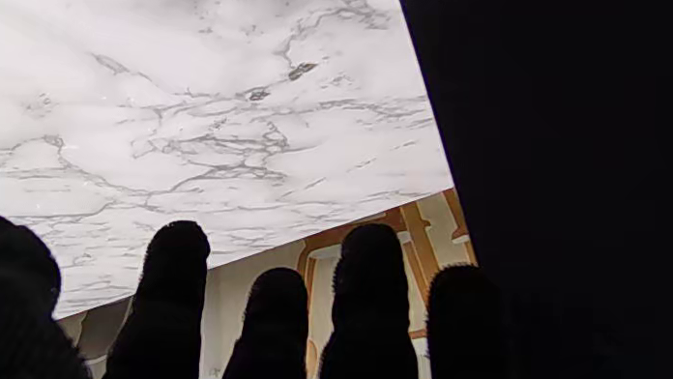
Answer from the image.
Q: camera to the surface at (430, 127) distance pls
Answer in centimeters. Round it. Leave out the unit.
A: 33
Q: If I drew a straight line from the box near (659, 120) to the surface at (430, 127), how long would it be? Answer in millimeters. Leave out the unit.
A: 191
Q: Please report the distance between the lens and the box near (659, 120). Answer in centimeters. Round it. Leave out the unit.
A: 15
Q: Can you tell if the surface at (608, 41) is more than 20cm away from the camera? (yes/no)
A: no
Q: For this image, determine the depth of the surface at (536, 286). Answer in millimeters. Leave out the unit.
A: 156
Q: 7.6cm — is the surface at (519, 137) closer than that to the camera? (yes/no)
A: no
